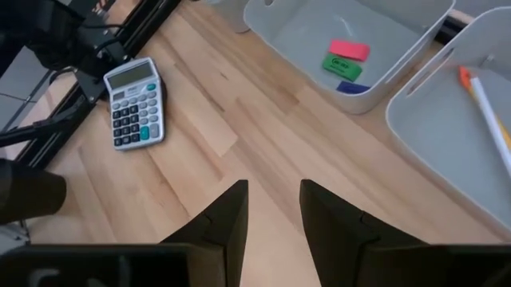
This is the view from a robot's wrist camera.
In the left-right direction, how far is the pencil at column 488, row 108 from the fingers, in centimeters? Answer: Right by 22.2cm
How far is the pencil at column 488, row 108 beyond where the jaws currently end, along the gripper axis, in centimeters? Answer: 15.6cm
